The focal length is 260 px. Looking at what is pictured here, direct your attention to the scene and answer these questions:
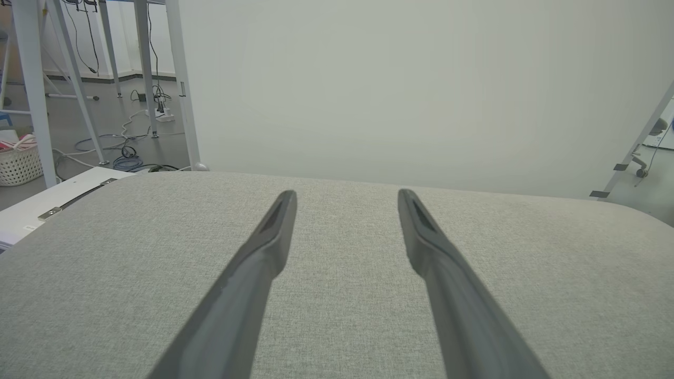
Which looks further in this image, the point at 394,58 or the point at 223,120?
the point at 223,120

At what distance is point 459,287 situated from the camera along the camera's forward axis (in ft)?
0.208

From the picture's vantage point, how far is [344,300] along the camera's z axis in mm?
240

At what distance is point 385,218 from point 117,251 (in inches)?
12.53

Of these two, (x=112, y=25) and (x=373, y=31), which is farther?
(x=112, y=25)

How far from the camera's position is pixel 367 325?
0.221m

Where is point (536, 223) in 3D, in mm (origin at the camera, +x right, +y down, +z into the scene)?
(312, 68, 392)

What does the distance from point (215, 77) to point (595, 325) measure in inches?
29.61

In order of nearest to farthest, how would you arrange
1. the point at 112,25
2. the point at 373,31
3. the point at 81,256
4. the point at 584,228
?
the point at 81,256 → the point at 584,228 → the point at 373,31 → the point at 112,25

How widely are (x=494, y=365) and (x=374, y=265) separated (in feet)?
0.779

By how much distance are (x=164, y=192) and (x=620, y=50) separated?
3.178 ft

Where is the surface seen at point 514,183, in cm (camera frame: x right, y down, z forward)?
(50.7, 1.0, 72.2)

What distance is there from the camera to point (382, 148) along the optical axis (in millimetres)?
673

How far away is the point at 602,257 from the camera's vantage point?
1.093 ft

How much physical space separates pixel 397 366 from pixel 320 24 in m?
0.586

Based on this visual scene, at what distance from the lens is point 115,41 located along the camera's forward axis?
216.0cm

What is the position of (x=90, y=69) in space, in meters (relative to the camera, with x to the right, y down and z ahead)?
(-2.130, -0.966, 2.125)

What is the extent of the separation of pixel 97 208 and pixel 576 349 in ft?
1.862

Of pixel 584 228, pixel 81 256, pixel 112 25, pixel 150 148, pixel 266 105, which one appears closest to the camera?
pixel 81 256

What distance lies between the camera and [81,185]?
0.683 m

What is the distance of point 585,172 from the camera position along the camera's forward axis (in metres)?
0.701

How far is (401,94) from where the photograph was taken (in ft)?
1.976

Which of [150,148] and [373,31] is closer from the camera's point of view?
[373,31]
